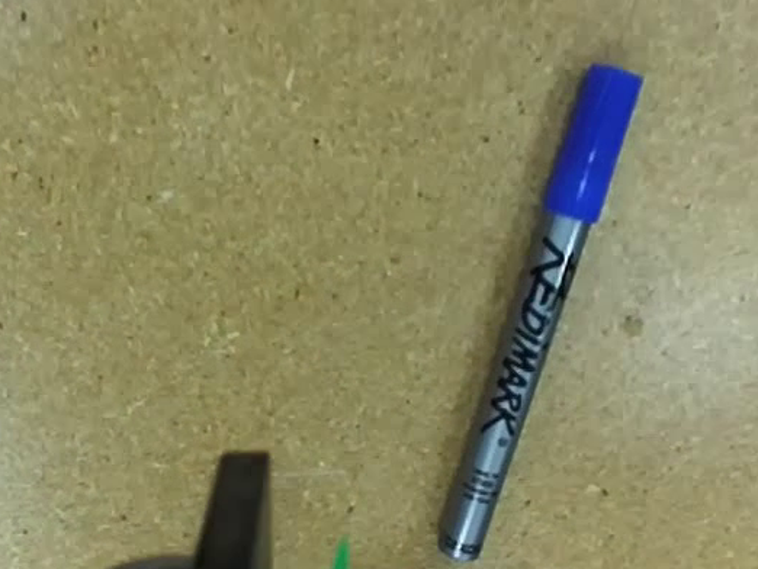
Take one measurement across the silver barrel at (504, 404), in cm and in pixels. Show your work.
Actual size ≈ 12.0 cm
Opposite edges: (454, 557), (567, 217)
Size in the image = √((567 − 454)² + (557 − 217)²) = 358 px
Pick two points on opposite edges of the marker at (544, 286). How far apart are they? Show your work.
Actual size ≈ 16.8 cm
Opposite edges: (454, 557), (617, 68)
Size in the image = √((617 − 454)² + (557 − 68)²) = 515 px
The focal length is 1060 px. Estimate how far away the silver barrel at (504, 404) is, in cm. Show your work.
Distance from the camera = focal length × actual size ÷ size in the image = 1060 × 12.0 ÷ 358 = 35.5 cm
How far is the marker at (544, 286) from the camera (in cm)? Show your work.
Distance from the camera = focal length × actual size ÷ size in the image = 1060 × 16.8 ÷ 515 = 34.6 cm
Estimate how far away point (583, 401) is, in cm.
37.2
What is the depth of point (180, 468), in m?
0.353
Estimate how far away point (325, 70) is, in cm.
32.2
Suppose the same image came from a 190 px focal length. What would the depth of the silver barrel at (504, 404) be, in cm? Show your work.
Distance from the camera = focal length × actual size ÷ size in the image = 190 × 12.0 ÷ 358 = 6.4 cm
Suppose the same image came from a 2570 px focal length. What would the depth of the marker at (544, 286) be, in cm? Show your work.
Distance from the camera = focal length × actual size ÷ size in the image = 2570 × 16.8 ÷ 515 = 83.8 cm
